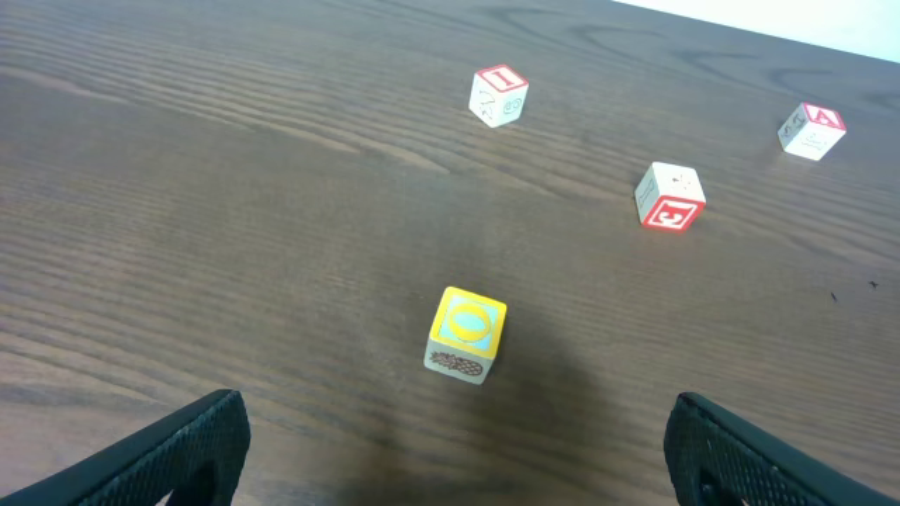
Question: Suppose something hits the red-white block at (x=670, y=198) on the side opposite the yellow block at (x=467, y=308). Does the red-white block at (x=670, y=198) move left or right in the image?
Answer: left

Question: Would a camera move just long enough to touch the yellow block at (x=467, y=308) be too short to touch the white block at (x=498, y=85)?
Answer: yes

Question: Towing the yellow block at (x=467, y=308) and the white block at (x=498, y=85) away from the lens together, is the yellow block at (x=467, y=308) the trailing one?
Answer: yes

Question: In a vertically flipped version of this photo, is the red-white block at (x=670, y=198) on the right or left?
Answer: right

